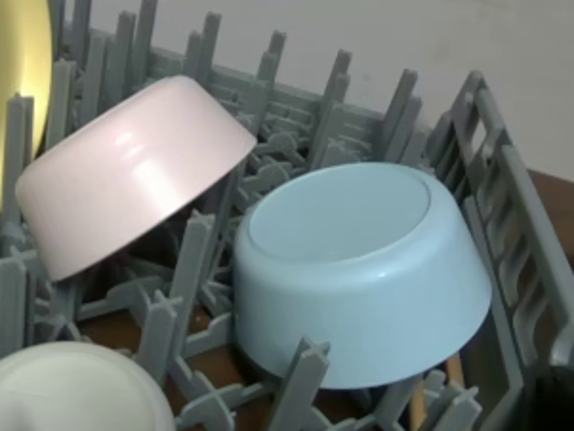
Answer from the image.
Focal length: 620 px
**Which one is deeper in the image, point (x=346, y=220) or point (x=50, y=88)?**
point (x=50, y=88)

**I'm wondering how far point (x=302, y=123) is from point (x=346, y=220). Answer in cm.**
29

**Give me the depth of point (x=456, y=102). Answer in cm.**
52

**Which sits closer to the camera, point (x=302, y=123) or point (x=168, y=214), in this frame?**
point (x=168, y=214)

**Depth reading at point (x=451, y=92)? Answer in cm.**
60

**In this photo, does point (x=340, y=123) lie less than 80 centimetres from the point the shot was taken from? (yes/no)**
Yes.

